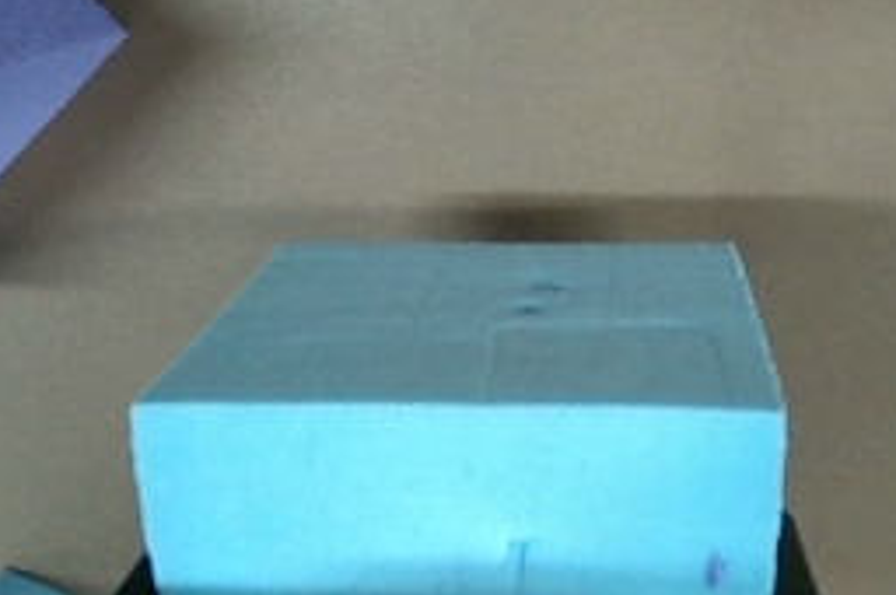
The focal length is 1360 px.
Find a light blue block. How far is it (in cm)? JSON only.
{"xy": [463, 488], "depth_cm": 12.8}
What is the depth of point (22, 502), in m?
0.236
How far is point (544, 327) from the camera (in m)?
0.148
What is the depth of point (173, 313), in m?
0.227
